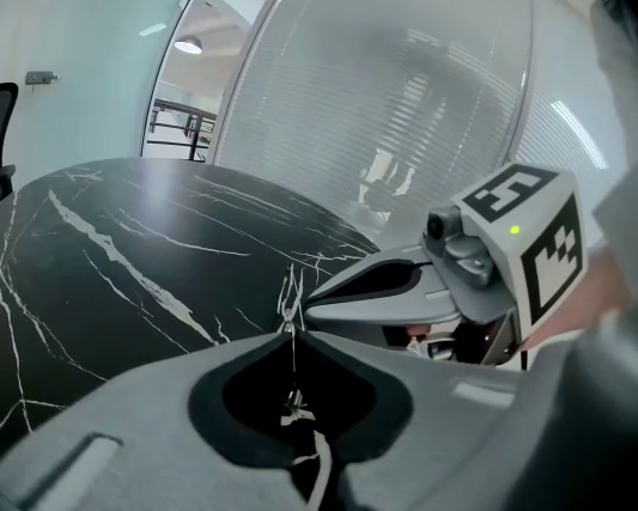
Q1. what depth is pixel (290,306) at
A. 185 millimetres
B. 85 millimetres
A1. A

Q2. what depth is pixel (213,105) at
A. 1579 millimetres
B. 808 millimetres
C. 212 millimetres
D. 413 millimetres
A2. A

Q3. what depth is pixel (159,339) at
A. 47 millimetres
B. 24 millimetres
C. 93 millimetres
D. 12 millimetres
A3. C

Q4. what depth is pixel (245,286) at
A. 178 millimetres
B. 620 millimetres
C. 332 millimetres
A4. A

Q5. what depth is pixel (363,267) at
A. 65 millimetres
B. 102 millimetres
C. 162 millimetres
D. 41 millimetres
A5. C

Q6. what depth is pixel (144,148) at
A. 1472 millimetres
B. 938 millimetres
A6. B

